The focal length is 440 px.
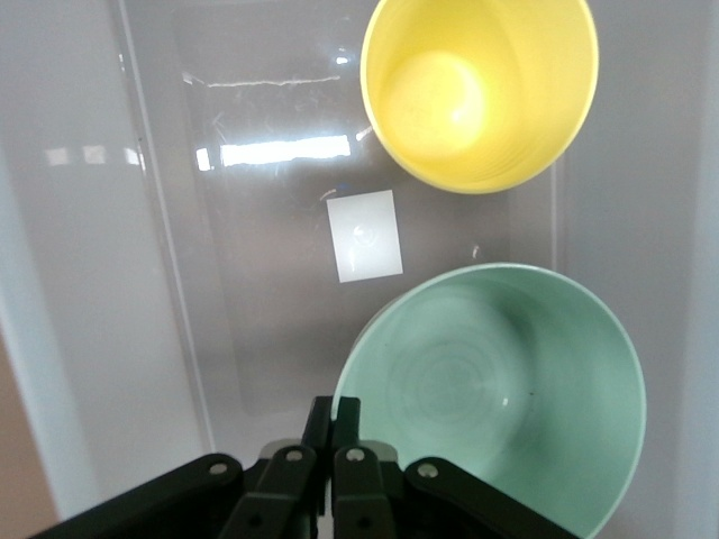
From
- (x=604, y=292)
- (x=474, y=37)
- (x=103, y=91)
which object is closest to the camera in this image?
(x=474, y=37)

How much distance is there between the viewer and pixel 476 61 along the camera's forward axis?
20.4 cm

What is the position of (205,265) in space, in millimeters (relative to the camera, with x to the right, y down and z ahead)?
(-87, -5, 238)

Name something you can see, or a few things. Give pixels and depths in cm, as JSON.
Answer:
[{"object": "bowl", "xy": [506, 383], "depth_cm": 20.5}]

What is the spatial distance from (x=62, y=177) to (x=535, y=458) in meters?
0.27

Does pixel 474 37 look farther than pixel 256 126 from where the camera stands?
No

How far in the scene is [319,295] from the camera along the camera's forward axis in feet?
0.80

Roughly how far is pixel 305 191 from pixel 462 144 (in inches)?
3.35

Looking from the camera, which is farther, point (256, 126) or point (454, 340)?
point (256, 126)

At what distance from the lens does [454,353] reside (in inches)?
7.95

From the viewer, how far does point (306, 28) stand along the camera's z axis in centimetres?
21.5

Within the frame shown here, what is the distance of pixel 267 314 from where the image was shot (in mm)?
246

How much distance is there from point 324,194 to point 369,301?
0.06m

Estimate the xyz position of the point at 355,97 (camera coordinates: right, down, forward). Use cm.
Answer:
(-0.4, -9.1, 22.2)

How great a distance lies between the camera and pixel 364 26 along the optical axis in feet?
0.71

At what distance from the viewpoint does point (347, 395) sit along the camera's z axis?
0.17 meters

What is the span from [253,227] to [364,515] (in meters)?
0.18

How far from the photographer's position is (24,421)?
252 mm
